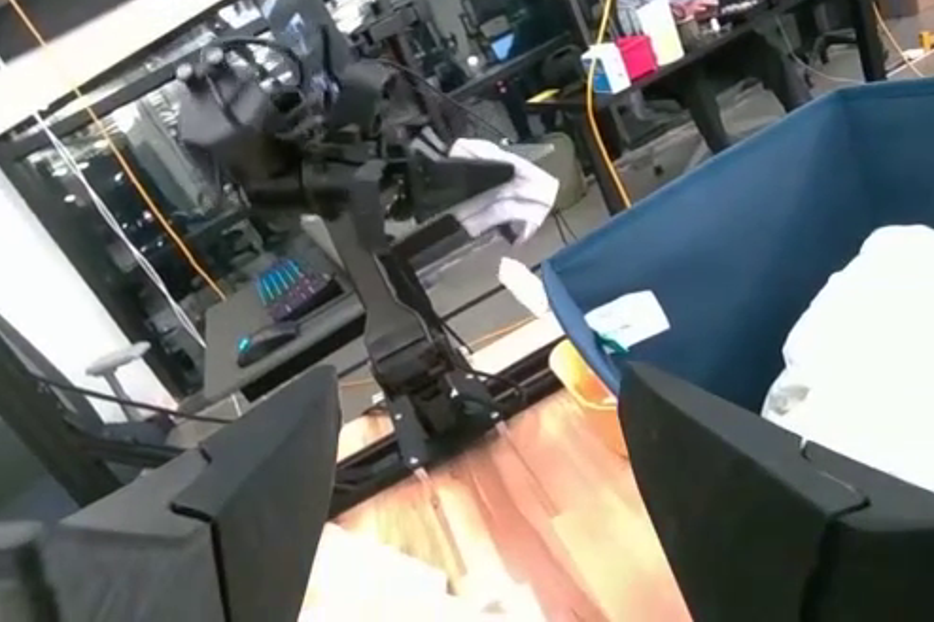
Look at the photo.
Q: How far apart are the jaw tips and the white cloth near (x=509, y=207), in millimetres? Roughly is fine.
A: The distance separating the white cloth near (x=509, y=207) from the fingertips is 380 mm.
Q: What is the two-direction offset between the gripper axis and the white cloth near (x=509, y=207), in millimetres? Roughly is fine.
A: The in-plane displacement from the gripper axis to the white cloth near (x=509, y=207) amounts to 48 mm to the right and 57 mm down.
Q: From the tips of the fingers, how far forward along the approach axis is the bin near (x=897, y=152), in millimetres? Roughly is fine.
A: Along where the gripper points, the separation between its tips and the bin is 323 mm.
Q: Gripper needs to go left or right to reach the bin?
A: The lateral correction needed for the bin is to the right.
